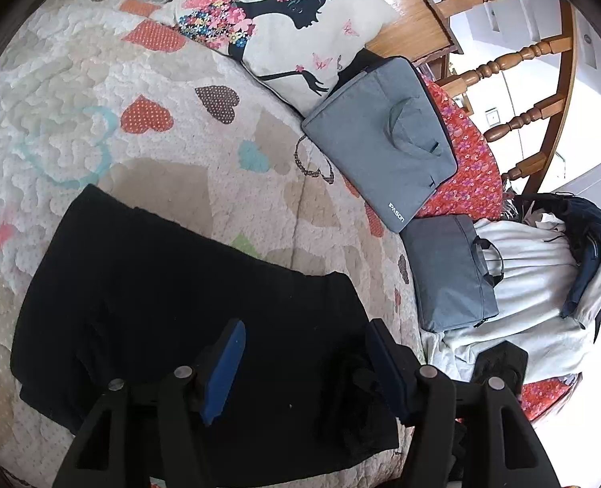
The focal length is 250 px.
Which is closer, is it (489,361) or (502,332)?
(489,361)

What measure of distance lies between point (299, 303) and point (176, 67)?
0.34 meters

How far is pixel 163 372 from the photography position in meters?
0.11

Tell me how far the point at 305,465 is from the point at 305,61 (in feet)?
1.79

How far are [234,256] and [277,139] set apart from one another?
0.795 ft

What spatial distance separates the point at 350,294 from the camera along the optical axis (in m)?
0.28

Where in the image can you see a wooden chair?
[546, 109]

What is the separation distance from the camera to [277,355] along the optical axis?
187mm

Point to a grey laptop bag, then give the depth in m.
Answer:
(379, 137), 0.464 m

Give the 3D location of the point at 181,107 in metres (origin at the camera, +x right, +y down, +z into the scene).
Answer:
(-0.137, -0.159, 0.228)

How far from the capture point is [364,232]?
467 mm

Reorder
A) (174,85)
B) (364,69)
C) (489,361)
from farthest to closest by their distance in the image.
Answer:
(364,69), (174,85), (489,361)

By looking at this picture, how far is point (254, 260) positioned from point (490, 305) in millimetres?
701

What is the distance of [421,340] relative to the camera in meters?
0.55

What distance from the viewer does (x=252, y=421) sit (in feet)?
0.48

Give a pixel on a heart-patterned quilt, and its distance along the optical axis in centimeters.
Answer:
[147,149], 18.2 centimeters

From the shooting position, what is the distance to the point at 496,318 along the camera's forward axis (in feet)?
1.79

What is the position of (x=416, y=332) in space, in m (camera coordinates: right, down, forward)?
(0.294, 0.222, 0.542)

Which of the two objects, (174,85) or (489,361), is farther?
(174,85)

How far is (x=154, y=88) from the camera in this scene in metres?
0.20
